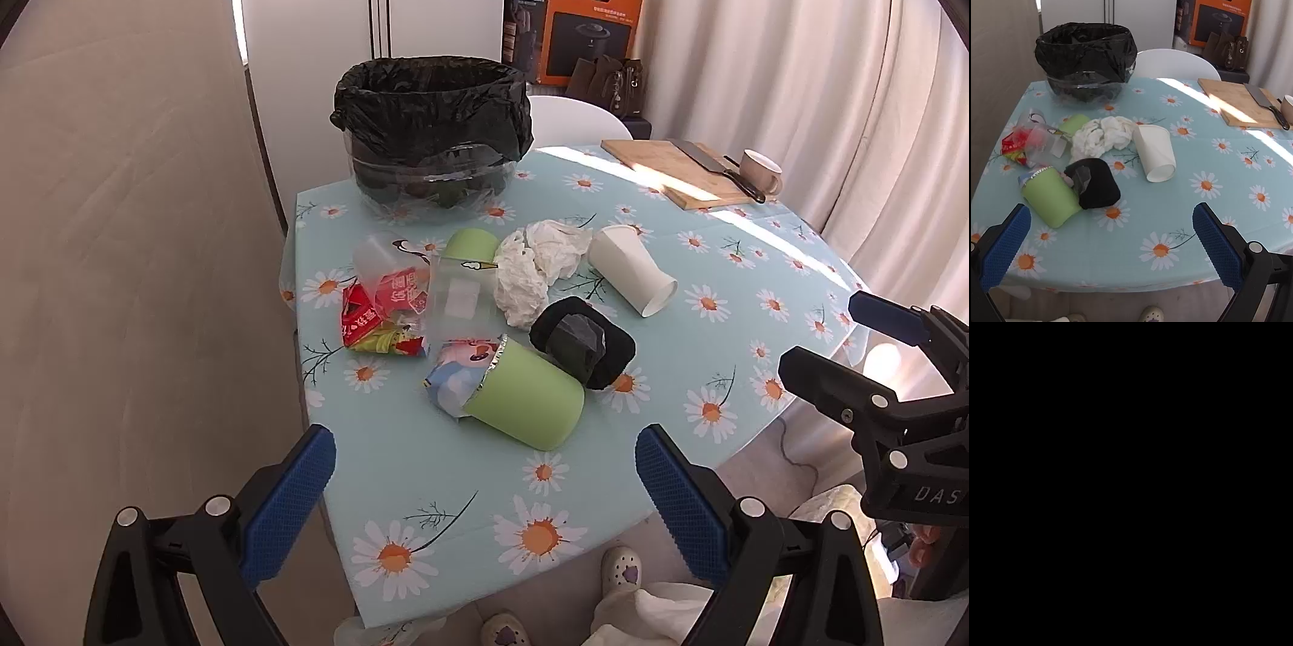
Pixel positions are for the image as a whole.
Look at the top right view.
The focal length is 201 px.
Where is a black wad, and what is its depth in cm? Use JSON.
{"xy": [1096, 183], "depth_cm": 28.3}
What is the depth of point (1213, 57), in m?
1.023
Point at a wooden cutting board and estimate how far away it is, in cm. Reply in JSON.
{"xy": [1234, 102], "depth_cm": 52.9}
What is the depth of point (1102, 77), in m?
0.430
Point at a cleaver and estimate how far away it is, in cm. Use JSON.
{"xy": [1263, 103], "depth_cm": 52.6}
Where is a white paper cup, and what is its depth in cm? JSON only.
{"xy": [1155, 152], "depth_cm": 33.0}
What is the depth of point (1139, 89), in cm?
59.4
